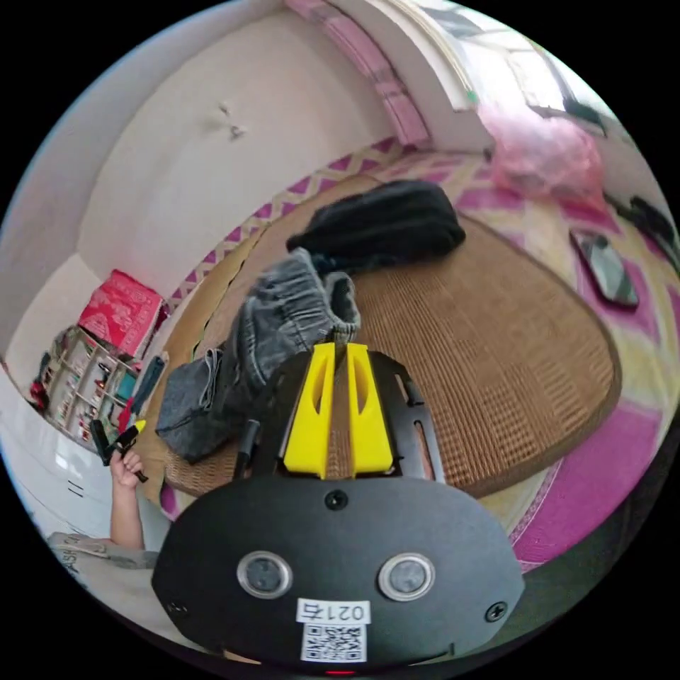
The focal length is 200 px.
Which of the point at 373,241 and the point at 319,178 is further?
the point at 319,178

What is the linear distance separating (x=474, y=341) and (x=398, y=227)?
262 mm

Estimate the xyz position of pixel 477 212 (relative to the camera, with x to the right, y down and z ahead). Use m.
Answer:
(0.321, -0.322, 0.360)

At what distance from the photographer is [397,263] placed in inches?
15.33

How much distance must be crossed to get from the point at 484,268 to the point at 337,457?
364 mm

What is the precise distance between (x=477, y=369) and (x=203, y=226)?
8.934 ft

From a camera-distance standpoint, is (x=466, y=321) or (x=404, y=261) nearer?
(x=466, y=321)

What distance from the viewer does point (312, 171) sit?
4.875ft

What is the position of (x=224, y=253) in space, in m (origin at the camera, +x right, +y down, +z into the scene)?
(-1.403, -1.099, 1.988)

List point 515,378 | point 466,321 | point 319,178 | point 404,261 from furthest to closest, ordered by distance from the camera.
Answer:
point 319,178 > point 404,261 > point 466,321 > point 515,378

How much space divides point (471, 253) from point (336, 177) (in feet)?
6.21

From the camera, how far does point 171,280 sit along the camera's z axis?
6.976ft

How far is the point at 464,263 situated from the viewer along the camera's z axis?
30.3 centimetres

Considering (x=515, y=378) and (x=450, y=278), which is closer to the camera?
(x=515, y=378)

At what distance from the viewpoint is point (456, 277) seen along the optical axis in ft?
0.98

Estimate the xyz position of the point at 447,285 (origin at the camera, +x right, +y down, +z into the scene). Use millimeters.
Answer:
(170, -100, 298)

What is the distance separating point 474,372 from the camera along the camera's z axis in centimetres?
20.9

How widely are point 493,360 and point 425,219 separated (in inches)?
10.90

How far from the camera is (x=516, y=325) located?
20.4 centimetres

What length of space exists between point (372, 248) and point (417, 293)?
15.0 centimetres

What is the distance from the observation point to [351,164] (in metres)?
1.43

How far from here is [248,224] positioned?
179.8 centimetres

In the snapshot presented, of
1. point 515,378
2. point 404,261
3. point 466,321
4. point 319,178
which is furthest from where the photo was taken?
point 319,178
